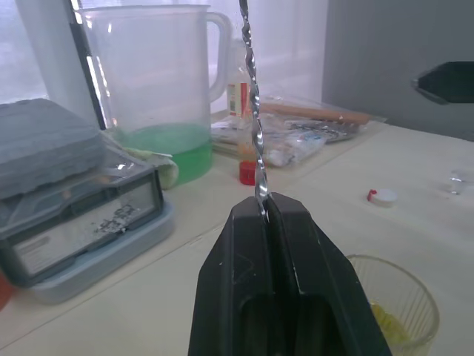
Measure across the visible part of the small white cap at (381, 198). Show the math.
True size ≈ 4.0 cm
Endpoints: (366, 198), (397, 198)
Size in the image = 397 − 366 = 31 px
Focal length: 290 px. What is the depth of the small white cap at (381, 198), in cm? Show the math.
Depth = focal length × true size / size in the image = 290 × 4.0 / 31 = 37.4 cm
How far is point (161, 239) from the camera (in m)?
0.348
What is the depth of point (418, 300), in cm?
17.7
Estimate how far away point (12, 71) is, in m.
0.597
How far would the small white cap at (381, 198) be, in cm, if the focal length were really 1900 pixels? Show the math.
Depth = focal length × true size / size in the image = 1900 × 4.0 / 31 = 245.2 cm
